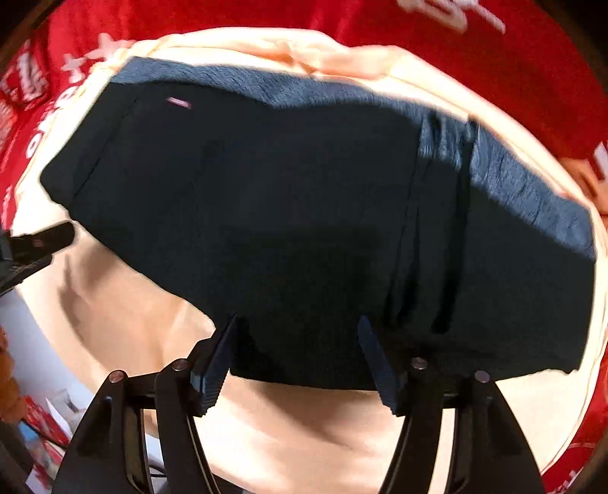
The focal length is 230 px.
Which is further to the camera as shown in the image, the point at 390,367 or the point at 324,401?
the point at 324,401

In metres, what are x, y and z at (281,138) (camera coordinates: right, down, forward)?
(-0.013, -0.093, 0.164)

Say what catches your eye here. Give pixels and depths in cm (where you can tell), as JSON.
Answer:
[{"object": "mottled blue-grey band", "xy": [532, 182]}, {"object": "tiny pinkish label", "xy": [179, 102], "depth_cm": 17.9}]

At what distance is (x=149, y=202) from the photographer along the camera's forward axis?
16.5 cm

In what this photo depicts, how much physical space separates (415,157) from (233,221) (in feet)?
0.473

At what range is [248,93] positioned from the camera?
0.176 meters

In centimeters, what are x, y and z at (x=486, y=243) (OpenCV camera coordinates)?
(14.3, -1.2, 13.4)

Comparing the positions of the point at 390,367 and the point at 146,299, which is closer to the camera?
the point at 390,367

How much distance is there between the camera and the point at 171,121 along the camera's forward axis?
0.576 feet

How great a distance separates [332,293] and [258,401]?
92 millimetres

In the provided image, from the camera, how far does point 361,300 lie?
137 mm

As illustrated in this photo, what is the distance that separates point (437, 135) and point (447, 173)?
4.0cm

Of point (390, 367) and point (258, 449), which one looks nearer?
point (390, 367)

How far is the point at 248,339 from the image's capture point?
0.455 ft

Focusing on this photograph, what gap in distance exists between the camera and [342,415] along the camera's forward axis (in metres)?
0.135

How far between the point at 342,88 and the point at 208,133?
0.421ft

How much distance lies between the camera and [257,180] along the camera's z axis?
158 millimetres

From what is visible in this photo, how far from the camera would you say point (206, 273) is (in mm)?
151
